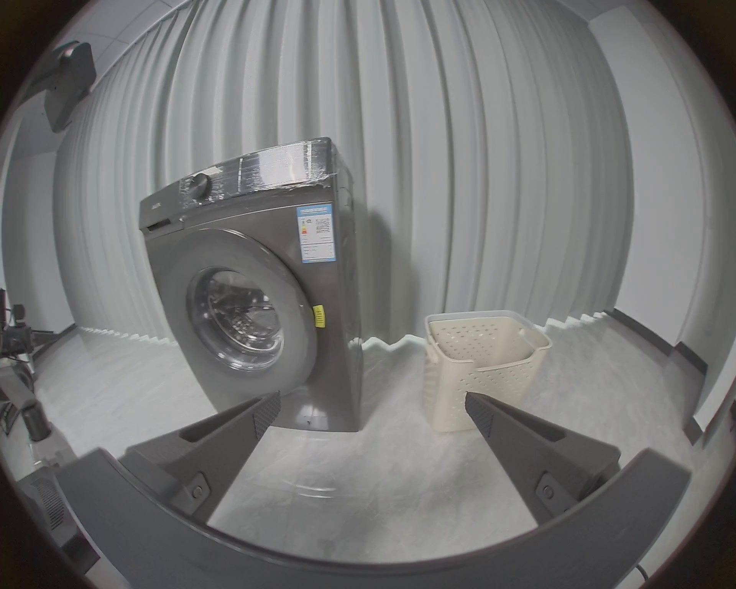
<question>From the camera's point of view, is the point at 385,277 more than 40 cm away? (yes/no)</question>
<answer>Yes</answer>
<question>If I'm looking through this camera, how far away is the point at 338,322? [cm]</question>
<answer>43.4 cm</answer>
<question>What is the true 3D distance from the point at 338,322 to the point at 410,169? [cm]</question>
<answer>77.4 cm</answer>
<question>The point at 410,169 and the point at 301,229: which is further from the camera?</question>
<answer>The point at 410,169</answer>
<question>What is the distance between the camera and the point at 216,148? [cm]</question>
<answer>68.7 cm</answer>
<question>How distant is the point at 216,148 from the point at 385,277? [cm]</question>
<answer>108.3 cm</answer>
